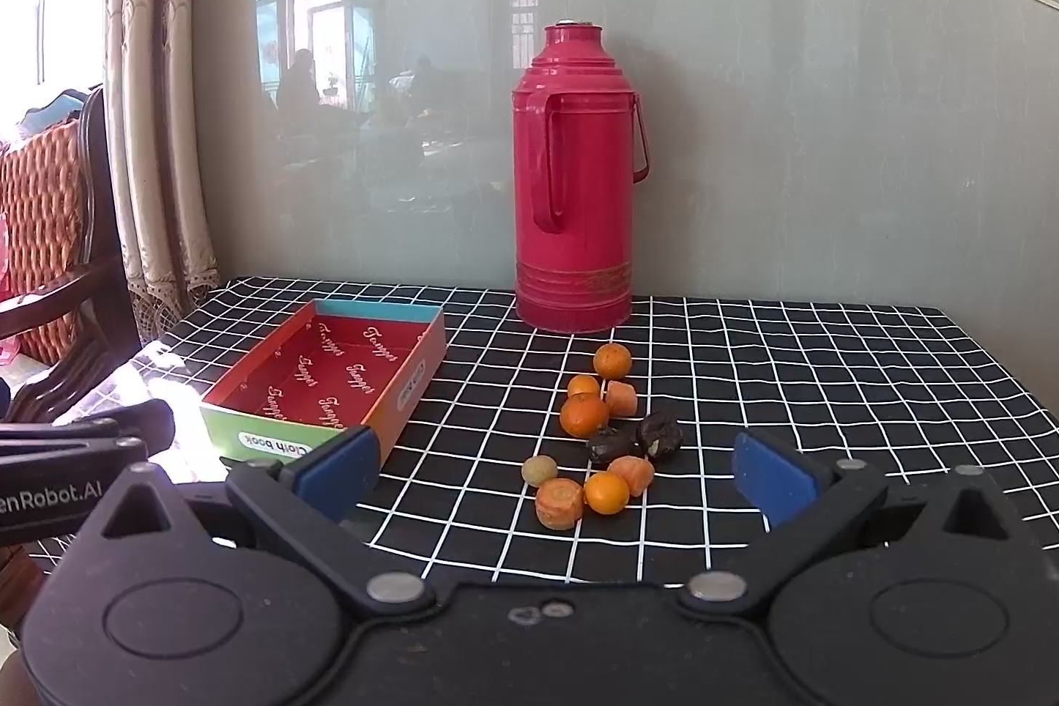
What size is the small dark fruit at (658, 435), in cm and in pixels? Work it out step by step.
Real size ~ 3.8 cm
Edges: (646, 417), (671, 454)
Apparent size = sqrt((671 - 646)**2 + (454 - 417)**2) = 45 px
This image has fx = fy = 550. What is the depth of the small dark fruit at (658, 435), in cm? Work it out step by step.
Depth = focal length * real size / apparent size = 550 * 3.8 / 45 = 46.4 cm
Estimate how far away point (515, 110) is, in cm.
59.6
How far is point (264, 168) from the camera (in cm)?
79.6
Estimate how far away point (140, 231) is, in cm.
68.8
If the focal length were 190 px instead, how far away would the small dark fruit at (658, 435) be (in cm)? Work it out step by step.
Depth = focal length * real size / apparent size = 190 * 3.8 / 45 = 16.0 cm
